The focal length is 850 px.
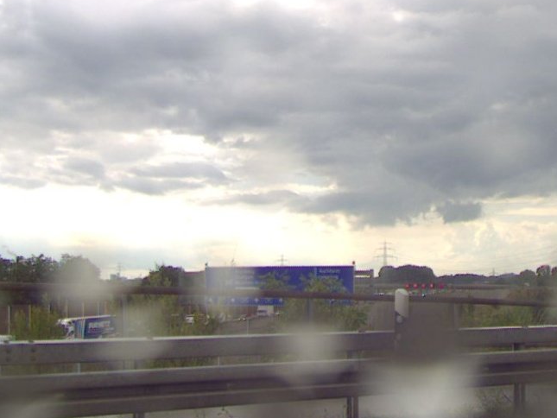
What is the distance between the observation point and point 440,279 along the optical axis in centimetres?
1279

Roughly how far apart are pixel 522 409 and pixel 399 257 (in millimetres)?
2135

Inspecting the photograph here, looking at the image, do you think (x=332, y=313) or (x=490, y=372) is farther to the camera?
(x=332, y=313)

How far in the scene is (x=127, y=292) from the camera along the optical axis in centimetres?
1137

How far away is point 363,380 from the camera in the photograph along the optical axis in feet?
23.8

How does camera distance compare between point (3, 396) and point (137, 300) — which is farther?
point (137, 300)

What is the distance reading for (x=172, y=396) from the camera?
6.39 metres

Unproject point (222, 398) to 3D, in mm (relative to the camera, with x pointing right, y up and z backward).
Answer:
(-447, -1439, -6677)

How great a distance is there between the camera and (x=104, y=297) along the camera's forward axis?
36.9 ft

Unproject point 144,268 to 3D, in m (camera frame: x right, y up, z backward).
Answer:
(-1.86, -0.79, -11.84)

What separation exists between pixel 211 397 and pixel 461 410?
275 centimetres

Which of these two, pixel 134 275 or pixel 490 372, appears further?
pixel 134 275

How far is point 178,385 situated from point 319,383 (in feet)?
3.98

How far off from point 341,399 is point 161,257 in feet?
16.8

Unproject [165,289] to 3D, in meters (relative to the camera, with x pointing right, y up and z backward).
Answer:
(-1.48, -1.02, -11.17)

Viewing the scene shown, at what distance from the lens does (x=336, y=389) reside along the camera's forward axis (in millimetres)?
7102

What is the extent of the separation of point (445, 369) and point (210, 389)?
231 centimetres

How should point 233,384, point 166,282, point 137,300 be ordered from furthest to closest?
point 137,300 > point 166,282 > point 233,384

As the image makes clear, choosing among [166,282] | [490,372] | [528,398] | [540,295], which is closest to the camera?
[490,372]

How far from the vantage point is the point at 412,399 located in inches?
326

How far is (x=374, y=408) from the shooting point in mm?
8112

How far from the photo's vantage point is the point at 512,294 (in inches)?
508

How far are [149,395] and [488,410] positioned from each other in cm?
367
